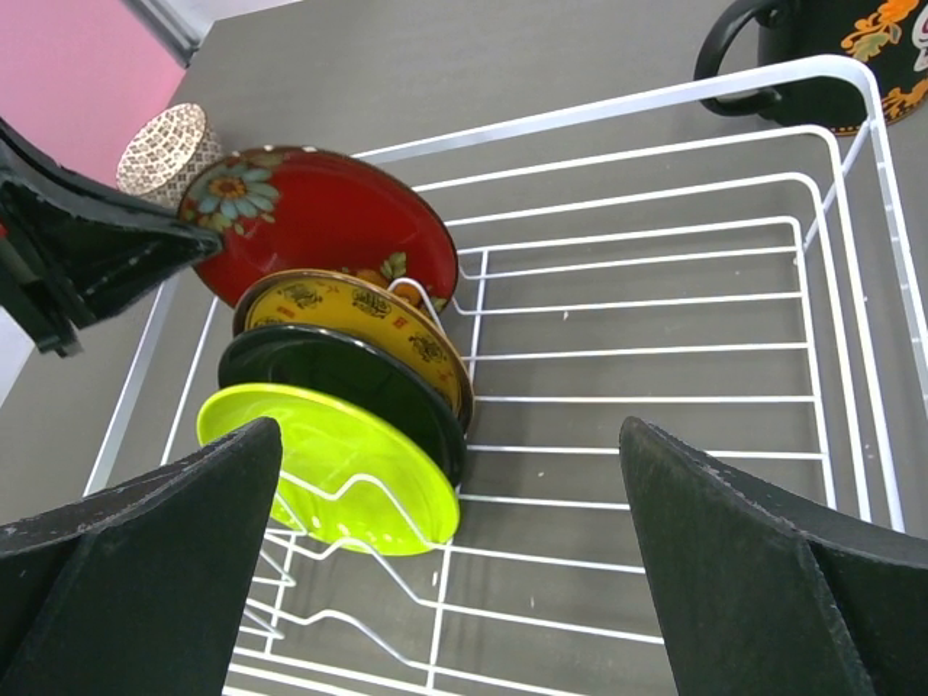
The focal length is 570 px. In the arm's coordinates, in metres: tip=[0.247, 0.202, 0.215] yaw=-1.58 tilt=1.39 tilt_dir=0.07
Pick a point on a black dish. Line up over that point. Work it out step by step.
Black dish: pixel (316, 358)
Where the gripper would land: (597, 552)
Offset right in the image ≈ -0.111 m
Offset up in the image ≈ 0.083 m
Image right, in the arm's axes = (cos(yaw), sin(yaw)) = (cos(-1.58), sin(-1.58)) = (-0.009, -1.000)
Image up, in the arm's axes = (-sin(yaw), cos(yaw)) = (1.000, -0.009)
Move = offset right · image right + offset up · image up = -0.111 · (-0.009, -1.000) + 0.083 · (1.000, -0.009) = (0.084, 0.110) m
Goal = tip + move = (0.247, 0.202) + (0.084, 0.110) = (0.331, 0.312) m
Distance to move = √(0.084² + 0.110²) = 0.138 m
Lined up to begin with (within 0.02 m)? 0.138 ≥ 0.02, so no
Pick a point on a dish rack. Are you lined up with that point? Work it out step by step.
Dish rack: pixel (661, 286)
Where the gripper would land: (597, 552)
Offset right in the image ≈ 0.059 m
Offset up in the image ≈ 0.157 m
Image right, in the arm's axes = (cos(yaw), sin(yaw)) = (cos(-1.58), sin(-1.58)) = (-0.009, -1.000)
Image up, in the arm's axes = (-sin(yaw), cos(yaw)) = (1.000, -0.009)
Move = offset right · image right + offset up · image up = 0.059 · (-0.009, -1.000) + 0.157 · (1.000, -0.009) = (0.156, -0.060) m
Goal = tip + move = (0.247, 0.202) + (0.156, -0.060) = (0.403, 0.142) m
Distance to move = √(0.156² + (-0.060)²) = 0.167 m
Lined up (within 0.02 m)? 0.167 ≥ 0.02, so no
